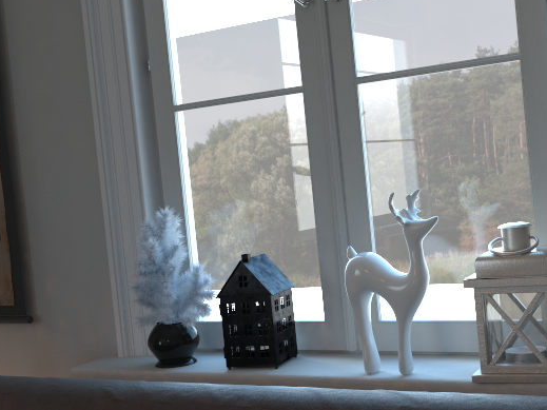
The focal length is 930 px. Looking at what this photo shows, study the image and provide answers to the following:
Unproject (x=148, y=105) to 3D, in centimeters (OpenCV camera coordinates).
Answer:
(-35, -28, 265)

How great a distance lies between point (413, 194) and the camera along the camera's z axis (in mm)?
2080

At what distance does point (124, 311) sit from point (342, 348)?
2.18 feet

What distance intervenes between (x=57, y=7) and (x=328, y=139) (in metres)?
0.96

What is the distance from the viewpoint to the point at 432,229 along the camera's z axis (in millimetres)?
2221

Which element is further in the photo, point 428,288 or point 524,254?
point 428,288

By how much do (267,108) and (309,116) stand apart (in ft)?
0.43

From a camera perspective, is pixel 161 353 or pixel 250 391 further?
pixel 161 353

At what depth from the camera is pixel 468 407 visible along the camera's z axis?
1572 millimetres

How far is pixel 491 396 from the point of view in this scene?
1.62m

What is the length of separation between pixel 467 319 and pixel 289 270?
0.50m

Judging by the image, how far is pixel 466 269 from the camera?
218cm

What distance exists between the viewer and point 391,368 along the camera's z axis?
215cm

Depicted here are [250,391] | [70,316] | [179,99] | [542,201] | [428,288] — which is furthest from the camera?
[70,316]

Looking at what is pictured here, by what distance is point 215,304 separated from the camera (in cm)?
258

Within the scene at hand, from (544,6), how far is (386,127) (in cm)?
46

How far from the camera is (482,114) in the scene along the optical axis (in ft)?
7.00

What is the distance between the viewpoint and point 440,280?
7.29ft

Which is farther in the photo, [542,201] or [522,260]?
[542,201]

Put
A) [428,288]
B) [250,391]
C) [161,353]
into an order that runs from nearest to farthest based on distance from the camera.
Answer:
[250,391] → [428,288] → [161,353]

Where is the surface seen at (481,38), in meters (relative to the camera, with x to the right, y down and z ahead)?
(0.47, -0.38, 2.12)

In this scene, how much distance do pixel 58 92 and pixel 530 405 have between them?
1754mm

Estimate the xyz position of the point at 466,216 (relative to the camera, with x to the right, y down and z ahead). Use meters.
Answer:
(0.45, 0.03, 2.17)
